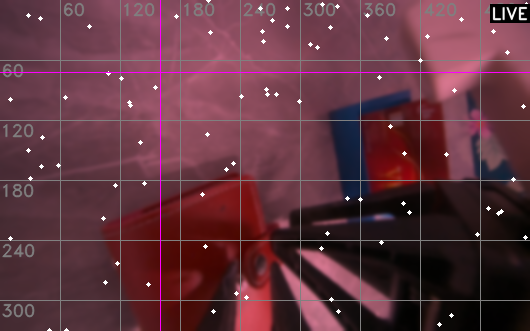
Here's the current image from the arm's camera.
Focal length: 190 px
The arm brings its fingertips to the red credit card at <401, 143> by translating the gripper 12 cm to the right, 3 cm up and 8 cm forward.
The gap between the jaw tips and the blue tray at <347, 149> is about 12 cm.
